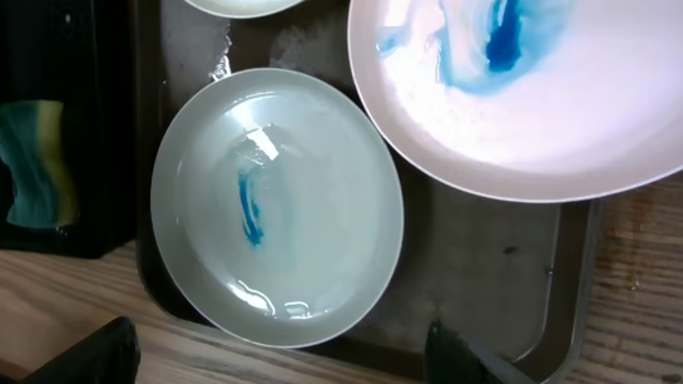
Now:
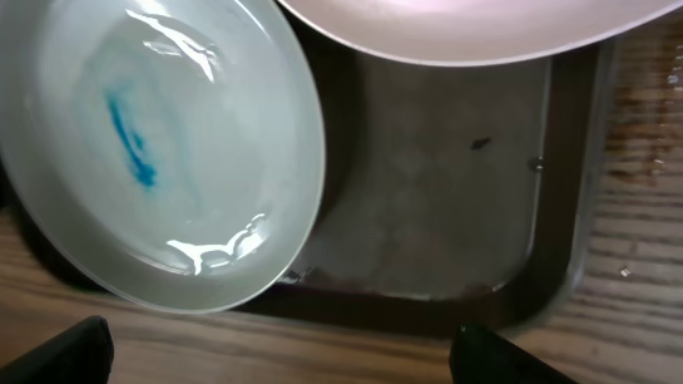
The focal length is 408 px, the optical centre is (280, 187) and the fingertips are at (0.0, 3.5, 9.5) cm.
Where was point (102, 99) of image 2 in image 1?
[235, 176]
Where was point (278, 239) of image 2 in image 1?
[352, 298]
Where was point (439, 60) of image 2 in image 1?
[484, 193]
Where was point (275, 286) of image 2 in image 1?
[341, 336]
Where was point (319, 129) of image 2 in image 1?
[401, 220]
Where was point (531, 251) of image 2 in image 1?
[543, 334]
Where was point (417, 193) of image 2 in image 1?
[462, 279]
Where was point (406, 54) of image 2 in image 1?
[466, 186]
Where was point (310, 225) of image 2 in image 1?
[382, 290]
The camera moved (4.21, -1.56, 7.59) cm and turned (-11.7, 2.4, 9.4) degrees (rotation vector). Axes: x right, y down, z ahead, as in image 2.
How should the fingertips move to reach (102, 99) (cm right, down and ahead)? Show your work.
Same point in image 1: (235, 176)
Lens distortion: small
Corrected for the turn = (235, 176) rotated by (11.7, -2.4, -9.4) degrees = (208, 100)
Shift in x = 208 − 102 = 106 px
Pixels from centre = 208 − 280 = -72 px
Depth = (focal length × move right − pixels from centre × move ahead) / shift = (408 × 4.21 − (-72) × 7.59) / 106 = (1717.68 − (-546.48)) / 106 = 2264.16 / 106 = 21.4 cm
Right of the camera = (x − centre x) × depth / focal length = (102 − 280) × 21.4 / 408 = -9.3 cm
Down from the camera = (y − centre y) × depth / focal length = (99 − 187) × 21.4 / 408 = -4.6 cm
Offset = (right, down, depth) − fingertips = (-9.3, -4.6, 21.4) − (0.0, 3.5, 9.5) = (-9.3, -8.1, 11.9) cm
Would closing now pinch that exact spot? no
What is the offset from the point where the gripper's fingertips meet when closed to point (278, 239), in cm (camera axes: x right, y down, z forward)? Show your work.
Same point in image 1: (352, 298)
Lens distortion: small
Corrected for the turn = (352, 298) rotated by (11.7, -2.4, -9.4) degrees = (342, 201)
Shift in x = 342 − 278 = 64 px
Pixels from centre = 342 − 280 = 62 px
Depth = (focal length × move right − pixels from centre × move ahead) / shift = (408 × 4.21 − 62 × 7.59) / 64 = (1717.68 − 470.58) / 64 = 1247.1 / 64 = 19.5 cm
Right of the camera = (x − centre x) × depth / focal length = (278 − 280) × 19.5 / 408 = -0.1 cm
Down from the camera = (y − centre y) × depth / focal length = (239 − 187) × 19.5 / 408 = 2.5 cm
Offset = (right, down, depth) − fingertips = (-0.1, 2.5, 19.5) − (0.0, 3.5, 9.5) = (-0.1, -1.0, 10.0) cm
Would closing now pinch that exact spot? no
